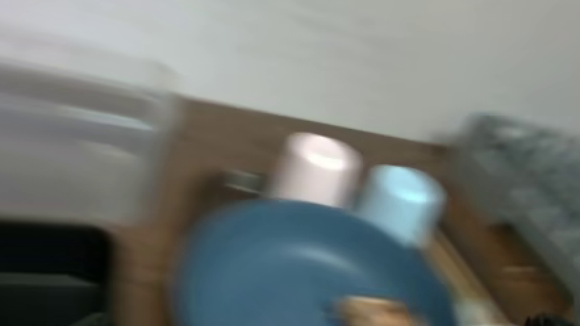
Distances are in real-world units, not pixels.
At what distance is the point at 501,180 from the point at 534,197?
0.152 feet

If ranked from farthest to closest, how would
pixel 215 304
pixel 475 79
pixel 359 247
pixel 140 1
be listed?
pixel 475 79 → pixel 140 1 → pixel 359 247 → pixel 215 304

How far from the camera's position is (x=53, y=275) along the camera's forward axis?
11.32 inches

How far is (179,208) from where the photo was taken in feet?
1.278

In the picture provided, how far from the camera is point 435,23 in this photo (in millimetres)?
632

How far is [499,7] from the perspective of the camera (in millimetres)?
645

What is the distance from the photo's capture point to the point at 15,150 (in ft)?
0.989

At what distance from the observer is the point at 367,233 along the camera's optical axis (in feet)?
1.166

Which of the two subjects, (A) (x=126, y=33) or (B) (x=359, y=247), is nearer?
(B) (x=359, y=247)

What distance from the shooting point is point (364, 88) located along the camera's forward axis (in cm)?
66.2

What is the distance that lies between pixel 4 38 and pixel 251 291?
0.299m

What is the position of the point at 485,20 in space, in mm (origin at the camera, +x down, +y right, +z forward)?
(-222, 305, 650)

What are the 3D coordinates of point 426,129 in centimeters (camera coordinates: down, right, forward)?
(-5.8, 23.9, 73.1)

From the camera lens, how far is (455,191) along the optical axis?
60.5 centimetres

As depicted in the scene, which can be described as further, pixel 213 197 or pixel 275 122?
pixel 275 122

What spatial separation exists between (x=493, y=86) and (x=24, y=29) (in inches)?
26.86

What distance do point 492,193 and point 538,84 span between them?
32.3 cm

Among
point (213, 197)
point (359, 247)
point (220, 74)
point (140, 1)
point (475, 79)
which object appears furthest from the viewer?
point (475, 79)

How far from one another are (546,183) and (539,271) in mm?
112

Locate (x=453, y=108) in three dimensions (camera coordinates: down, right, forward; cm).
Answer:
(-9.4, 28.1, 71.9)

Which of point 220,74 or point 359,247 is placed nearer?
point 359,247

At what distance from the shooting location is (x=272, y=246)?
0.343 metres

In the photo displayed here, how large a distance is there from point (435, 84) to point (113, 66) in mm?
493
